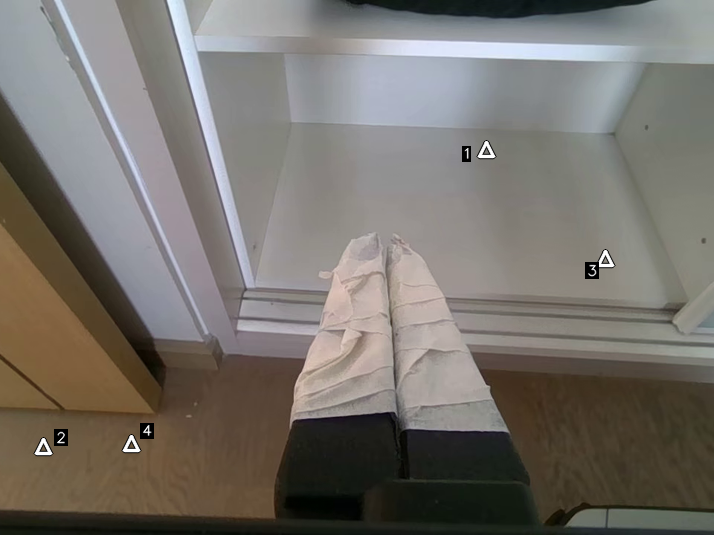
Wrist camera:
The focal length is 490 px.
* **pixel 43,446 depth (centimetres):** 74.5
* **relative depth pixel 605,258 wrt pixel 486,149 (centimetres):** -19.8
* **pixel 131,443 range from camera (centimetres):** 75.3
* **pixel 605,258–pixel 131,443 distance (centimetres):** 89.1
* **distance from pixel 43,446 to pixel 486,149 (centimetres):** 104.0
